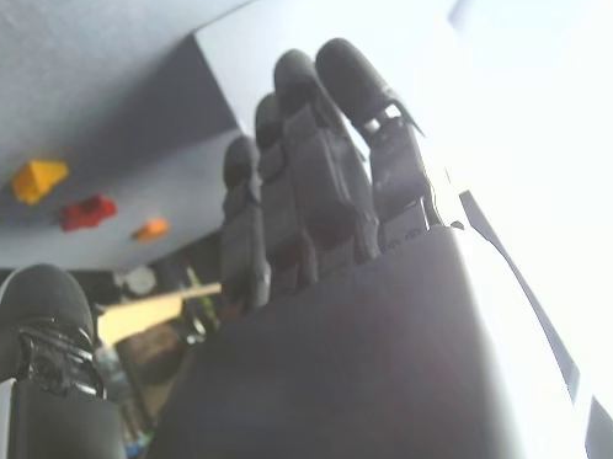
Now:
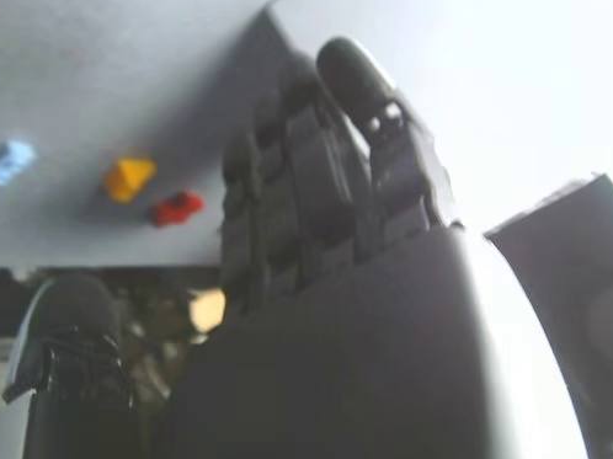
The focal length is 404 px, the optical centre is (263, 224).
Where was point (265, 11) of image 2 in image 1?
[191, 37]
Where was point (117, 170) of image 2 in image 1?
[27, 171]
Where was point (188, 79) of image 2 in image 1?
[110, 89]
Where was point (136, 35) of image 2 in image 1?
[59, 44]
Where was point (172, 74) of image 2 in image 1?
[94, 84]
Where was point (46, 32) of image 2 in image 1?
out of view
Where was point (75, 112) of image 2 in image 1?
out of view
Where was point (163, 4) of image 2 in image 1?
[89, 19]
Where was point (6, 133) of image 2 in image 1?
out of view
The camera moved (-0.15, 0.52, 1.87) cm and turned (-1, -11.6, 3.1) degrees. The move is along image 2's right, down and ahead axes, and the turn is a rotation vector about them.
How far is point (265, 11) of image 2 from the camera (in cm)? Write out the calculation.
Same point in image 1: (191, 37)
Lens distortion: small
Corrected for the turn = (191, 37) rotated by (1, 11.6, -3.1) degrees = (263, 34)
Shift in y = 34 − 11 = 23 px
Pixels from centre = 34 − 224 = -190 px
Depth = (focal length × move down − pixels from centre × move ahead) / shift = (404 × 0.52 − (-190) × 1.87) / 23 = (210.08 − (-355.3)) / 23 = 565.38 / 23 = 24.6 cm
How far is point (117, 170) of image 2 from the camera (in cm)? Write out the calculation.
Same point in image 1: (27, 171)
Lens distortion: small
Corrected for the turn = (27, 171) rotated by (1, 11.6, -3.1) degrees = (124, 178)
Shift in y = 178 − 170 = 8 px, too small to triangulate
Depth by eye ≈ 33.2 cm
